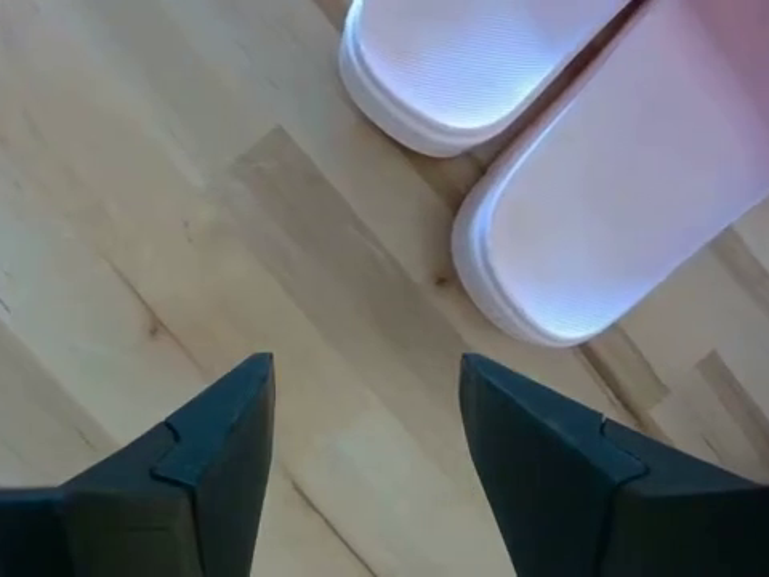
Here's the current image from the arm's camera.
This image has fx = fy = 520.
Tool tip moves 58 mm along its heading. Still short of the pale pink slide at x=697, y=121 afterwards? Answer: yes
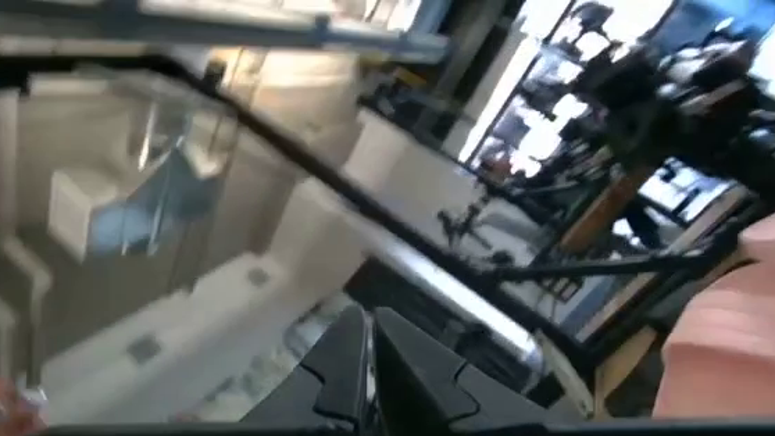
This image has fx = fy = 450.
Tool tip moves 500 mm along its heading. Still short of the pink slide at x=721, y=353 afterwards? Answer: no
